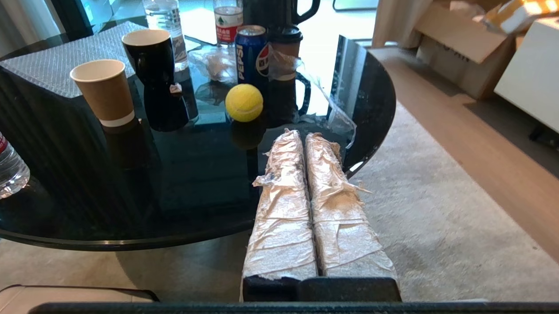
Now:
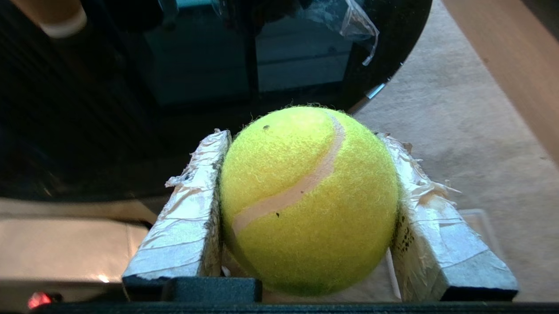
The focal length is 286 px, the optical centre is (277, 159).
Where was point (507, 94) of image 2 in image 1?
[486, 190]
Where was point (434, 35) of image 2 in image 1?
[411, 142]
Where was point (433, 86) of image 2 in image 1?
[417, 182]
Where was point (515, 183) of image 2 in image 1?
[513, 272]
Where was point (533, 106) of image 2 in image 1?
[511, 201]
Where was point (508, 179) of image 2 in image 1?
[505, 268]
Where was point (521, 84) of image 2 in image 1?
[495, 181]
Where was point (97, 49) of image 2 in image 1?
[140, 135]
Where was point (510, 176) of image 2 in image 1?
[507, 265]
